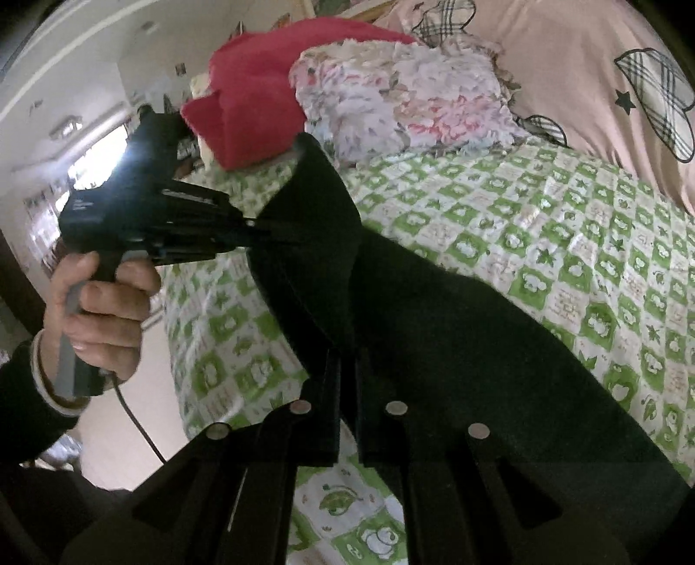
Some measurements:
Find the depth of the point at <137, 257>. 144 mm
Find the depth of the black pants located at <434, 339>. 165 mm
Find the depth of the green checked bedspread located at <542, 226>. 238 mm
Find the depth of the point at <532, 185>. 286 mm
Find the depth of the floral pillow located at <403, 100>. 373 mm
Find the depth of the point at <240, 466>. 62 mm
